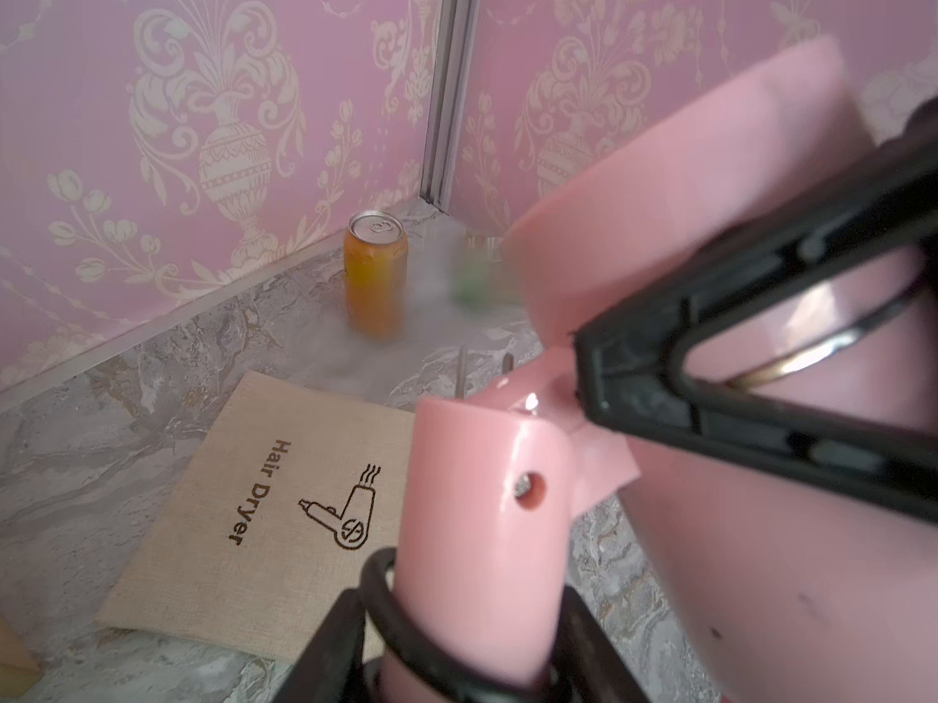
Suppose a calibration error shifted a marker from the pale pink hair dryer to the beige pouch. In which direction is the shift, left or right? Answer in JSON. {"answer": "left"}
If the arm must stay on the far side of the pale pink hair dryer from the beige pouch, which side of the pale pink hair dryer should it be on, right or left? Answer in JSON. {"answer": "right"}
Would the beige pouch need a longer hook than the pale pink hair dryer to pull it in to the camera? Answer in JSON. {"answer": "yes"}
